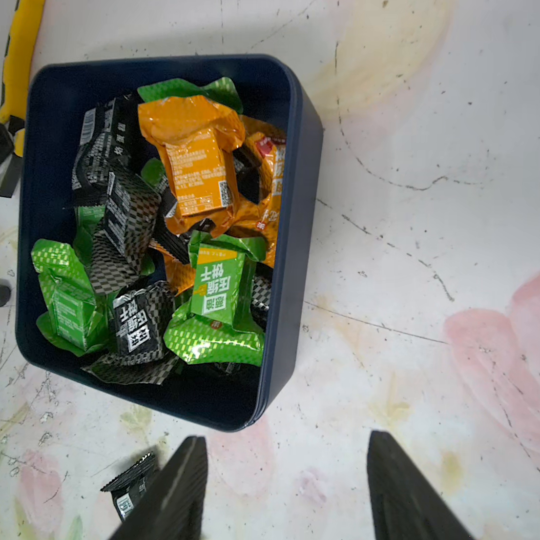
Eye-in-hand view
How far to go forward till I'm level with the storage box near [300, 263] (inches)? 4.6in
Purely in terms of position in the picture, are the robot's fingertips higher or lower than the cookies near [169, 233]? lower
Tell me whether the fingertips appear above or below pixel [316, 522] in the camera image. above
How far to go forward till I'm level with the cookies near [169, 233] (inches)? 5.5in
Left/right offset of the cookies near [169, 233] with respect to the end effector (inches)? left: 3.0in
